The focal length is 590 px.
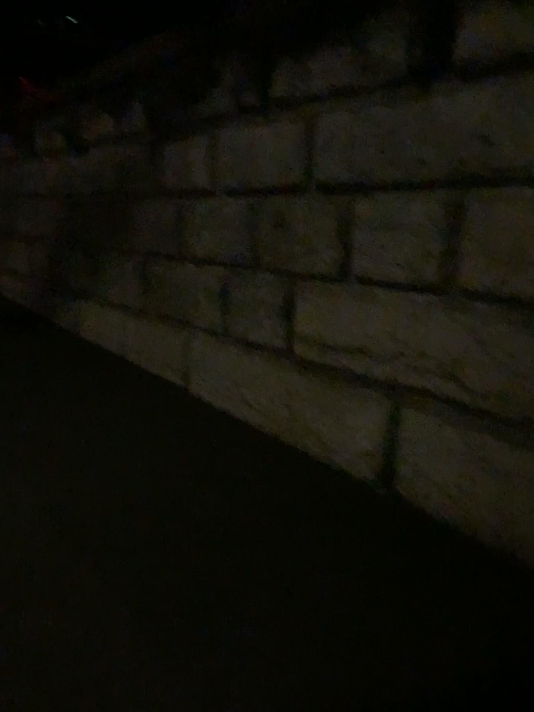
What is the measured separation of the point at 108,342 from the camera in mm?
4930

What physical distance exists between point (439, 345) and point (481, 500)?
0.68 meters

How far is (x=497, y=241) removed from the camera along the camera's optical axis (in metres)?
2.41

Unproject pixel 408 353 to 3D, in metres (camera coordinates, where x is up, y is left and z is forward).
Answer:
(-0.02, -0.65, 2.70)

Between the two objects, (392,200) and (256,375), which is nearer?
(392,200)

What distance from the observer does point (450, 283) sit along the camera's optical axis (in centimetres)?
255

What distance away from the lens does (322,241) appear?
3.05 m

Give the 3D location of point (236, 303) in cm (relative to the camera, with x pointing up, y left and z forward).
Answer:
(28, 19, 372)

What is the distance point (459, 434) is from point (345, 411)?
0.65 m

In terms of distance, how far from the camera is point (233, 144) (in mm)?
3553

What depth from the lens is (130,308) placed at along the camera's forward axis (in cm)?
459

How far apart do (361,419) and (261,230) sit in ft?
4.14

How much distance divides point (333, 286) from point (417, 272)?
0.52 m

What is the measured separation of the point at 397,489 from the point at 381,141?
5.29ft

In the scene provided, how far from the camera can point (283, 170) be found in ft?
10.6

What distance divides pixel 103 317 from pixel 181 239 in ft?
4.13

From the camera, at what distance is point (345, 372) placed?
9.90 feet

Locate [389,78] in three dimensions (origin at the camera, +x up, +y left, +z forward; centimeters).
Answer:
(122, -56, 266)

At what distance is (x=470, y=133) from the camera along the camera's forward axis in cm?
238
